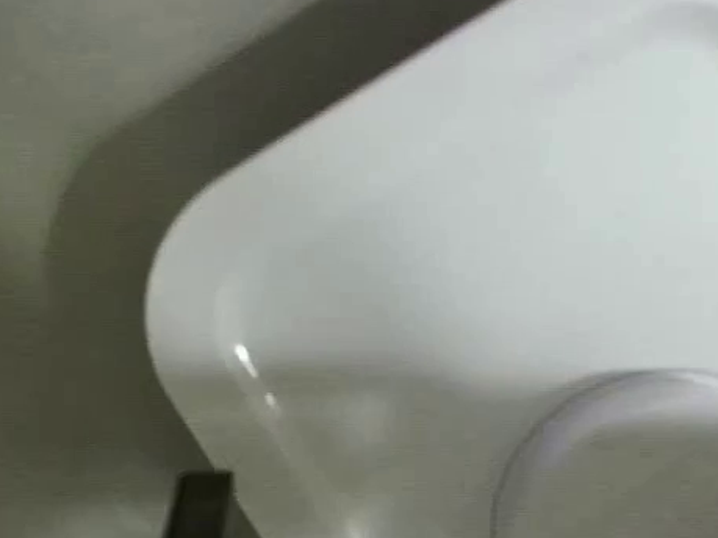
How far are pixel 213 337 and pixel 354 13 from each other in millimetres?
56

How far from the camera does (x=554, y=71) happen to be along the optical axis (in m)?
0.159

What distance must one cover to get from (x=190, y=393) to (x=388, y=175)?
43mm

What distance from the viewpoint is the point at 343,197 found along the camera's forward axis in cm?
16.2

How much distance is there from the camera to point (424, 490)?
0.573ft

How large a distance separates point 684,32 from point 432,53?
3.4 cm

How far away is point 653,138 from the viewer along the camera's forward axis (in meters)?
0.162

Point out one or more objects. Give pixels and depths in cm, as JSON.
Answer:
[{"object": "white lid", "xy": [592, 207], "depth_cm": 16.4}, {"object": "round raised knob", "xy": [667, 520], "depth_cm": 16.6}]

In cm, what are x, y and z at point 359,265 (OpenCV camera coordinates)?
(0.0, 0.0, 16.5)

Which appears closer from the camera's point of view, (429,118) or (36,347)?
(429,118)

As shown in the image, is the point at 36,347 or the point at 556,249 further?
the point at 36,347

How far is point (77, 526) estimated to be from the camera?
206 millimetres

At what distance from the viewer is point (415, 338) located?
0.168 metres

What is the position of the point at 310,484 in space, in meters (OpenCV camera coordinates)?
(-0.007, 0.033, 0.173)

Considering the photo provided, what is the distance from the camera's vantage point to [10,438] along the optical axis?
0.201 meters

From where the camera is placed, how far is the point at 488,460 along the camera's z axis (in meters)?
0.174

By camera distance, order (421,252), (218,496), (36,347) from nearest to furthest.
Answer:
(218,496)
(421,252)
(36,347)

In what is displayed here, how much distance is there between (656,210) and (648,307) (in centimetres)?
1.4
